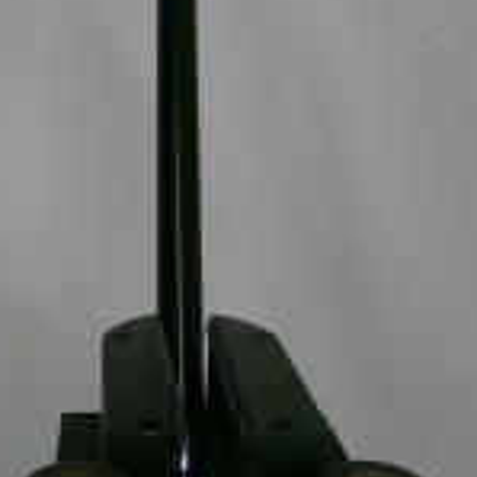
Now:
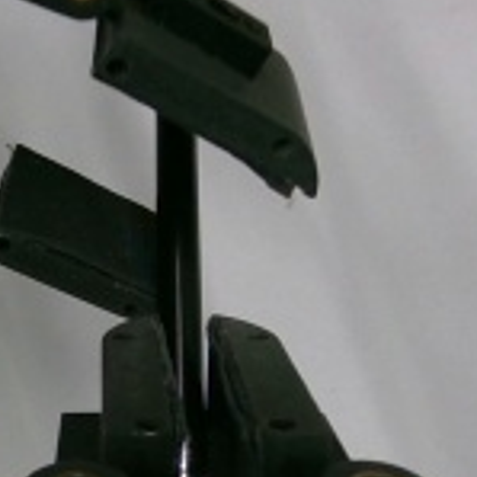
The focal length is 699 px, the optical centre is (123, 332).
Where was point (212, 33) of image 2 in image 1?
moved
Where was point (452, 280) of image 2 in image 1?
[285, 173]
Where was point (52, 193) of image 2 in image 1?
moved
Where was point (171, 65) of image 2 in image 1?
moved
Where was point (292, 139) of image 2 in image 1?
moved
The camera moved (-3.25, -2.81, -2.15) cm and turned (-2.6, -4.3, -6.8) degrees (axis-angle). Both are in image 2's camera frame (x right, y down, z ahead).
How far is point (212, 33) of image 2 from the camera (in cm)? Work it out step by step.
In image 1: it moved, so can't triangulate
Depth ≈ 10.4 cm
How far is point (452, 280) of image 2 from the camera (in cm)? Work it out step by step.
In image 1: (285, 173)
Lens distortion: small
Corrected for the turn = (285, 173) rotated by (2.6, 4.3, 6.8) degrees = (364, 160)
Parallax in y = 160 − 280 = -120 px
Pixels from centre = 160 − 332 = -172 px
Depth = (focal length × move down − pixels from centre × move ahead) / parallax = (699 × (-2.81) − (-172) × (-2.15)) / (-120) = (-1964.19 − 369.8) / (-120) = -2333.99 / (-120) = 19.4 cm
